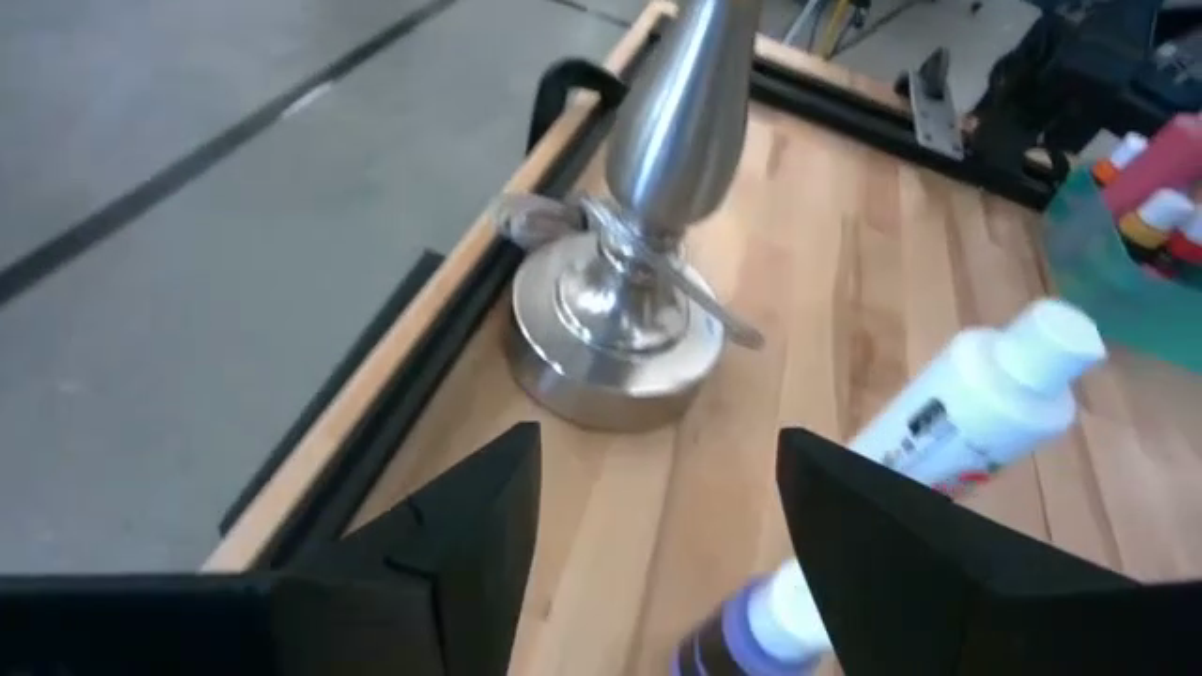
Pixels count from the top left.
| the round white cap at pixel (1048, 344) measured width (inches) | 1.2 |
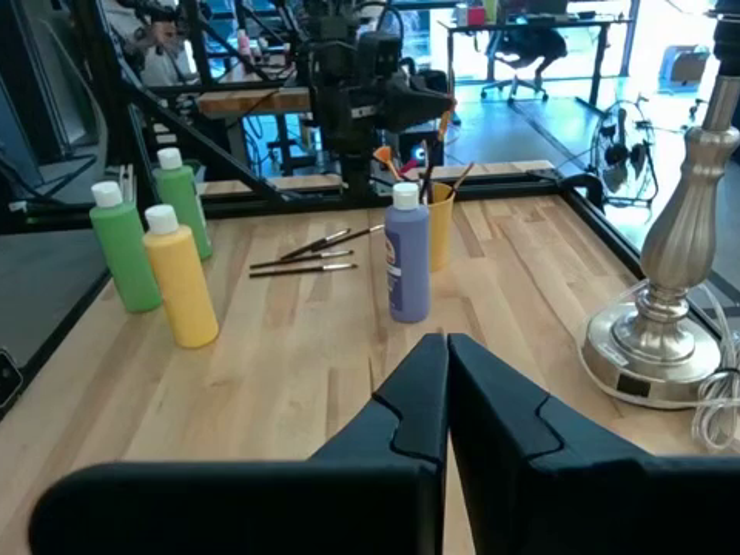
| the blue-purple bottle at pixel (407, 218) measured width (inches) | 1.8 |
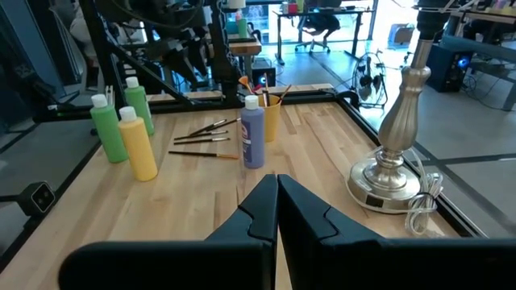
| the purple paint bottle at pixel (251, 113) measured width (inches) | 1.8 |
